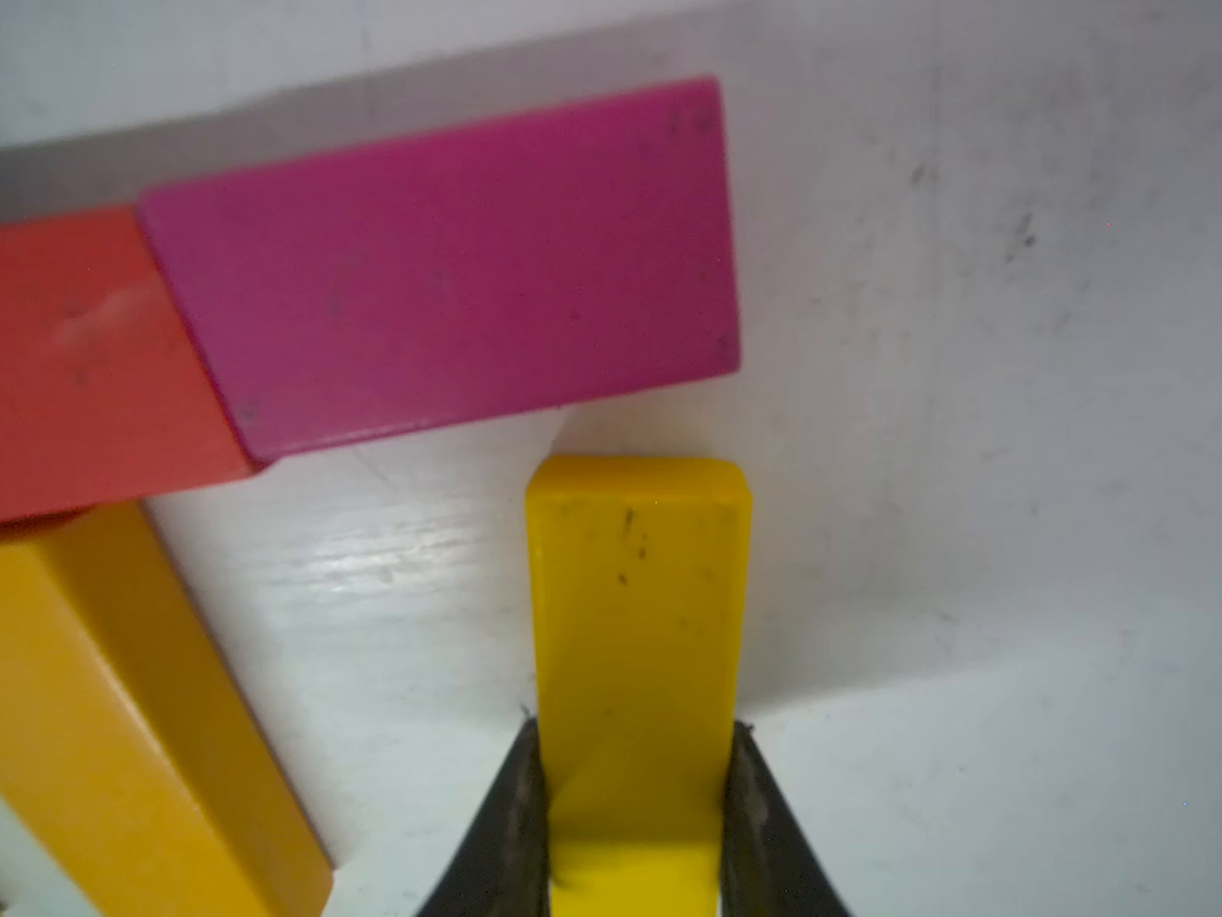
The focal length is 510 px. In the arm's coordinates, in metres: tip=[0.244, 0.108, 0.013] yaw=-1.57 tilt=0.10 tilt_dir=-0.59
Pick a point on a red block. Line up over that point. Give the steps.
Red block: pixel (36, 357)
Spot straight below the gripper: (625, 751)
Offset right in the picture ≈ -0.065 m
Offset up in the picture ≈ 0.071 m
Picture right, in the arm's axes = (cos(yaw), sin(yaw)) = (cos(-1.57), sin(-1.57)) = (0.001, -1.000)
Picture up, in the arm's axes = (-sin(yaw), cos(yaw)) = (1.000, 0.001)
Move = offset right * picture right + offset up * picture up = -0.065 * (0.001, -1.000) + 0.071 * (1.000, 0.001) = (0.071, 0.065) m
Goal = tip + move = (0.244, 0.108) + (0.071, 0.065) = (0.315, 0.173) m
Distance to move = sqrt(0.071^2 + 0.065^2) = 0.096 m
Lined up to begin with (within 0.02 m)? 0.096 >= 0.02, so no
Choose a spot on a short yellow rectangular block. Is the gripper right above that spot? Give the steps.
Short yellow rectangular block: pixel (639, 586)
Spot straight below the gripper: (625, 751)
Offset right in the picture ≈ 0.001 m
Offset up in the picture ≈ 0.041 m
Picture right, in the arm's axes = (cos(yaw), sin(yaw)) = (cos(-1.57), sin(-1.57)) = (0.001, -1.000)
Picture up, in the arm's axes = (-sin(yaw), cos(yaw)) = (1.000, 0.001)
Move = offset right * picture right + offset up * picture up = 0.001 * (0.001, -1.000) + 0.041 * (1.000, 0.001) = (0.041, -0.001) m
Goal = tip + move = (0.244, 0.108) + (0.041, -0.001) = (0.285, 0.107) m
Distance to move = sqrt(0.041^2 + (-0.001)^2) = 0.041 m
Lined up (within 0.02 m)? 0.041 >= 0.02, so no
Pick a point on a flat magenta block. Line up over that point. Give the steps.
Flat magenta block: pixel (448, 261)
Spot straight below the gripper: (625, 751)
Offset right in the picture ≈ -0.020 m
Offset up in the picture ≈ 0.080 m
Picture right, in the arm's axes = (cos(yaw), sin(yaw)) = (cos(-1.57), sin(-1.57)) = (0.001, -1.000)
Picture up, in the arm's axes = (-sin(yaw), cos(yaw)) = (1.000, 0.001)
Move = offset right * picture right + offset up * picture up = -0.020 * (0.001, -1.000) + 0.080 * (1.000, 0.001) = (0.080, 0.020) m
Goal = tip + move = (0.244, 0.108) + (0.080, 0.020) = (0.324, 0.128) m
Distance to move = sqrt(0.080^2 + 0.020^2) = 0.082 m
Lined up to begin with (within 0.02 m)? 0.082 >= 0.02, so no
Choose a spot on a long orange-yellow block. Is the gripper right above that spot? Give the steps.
Long orange-yellow block: pixel (93, 682)
Spot straight below the gripper: (625, 751)
Offset right in the picture ≈ -0.076 m
Offset up in the picture ≈ 0.029 m
Picture right, in the arm's axes = (cos(yaw), sin(yaw)) = (cos(-1.57), sin(-1.57)) = (0.001, -1.000)
Picture up, in the arm's axes = (-sin(yaw), cos(yaw)) = (1.000, 0.001)
Move = offset right * picture right + offset up * picture up = -0.076 * (0.001, -1.000) + 0.029 * (1.000, 0.001) = (0.029, 0.076) m
Goal = tip + move = (0.244, 0.108) + (0.029, 0.076) = (0.273, 0.184) m
Distance to move = sqrt(0.029^2 + 0.076^2) = 0.081 m
Lined up (within 0.02 m)? 0.081 >= 0.02, so no
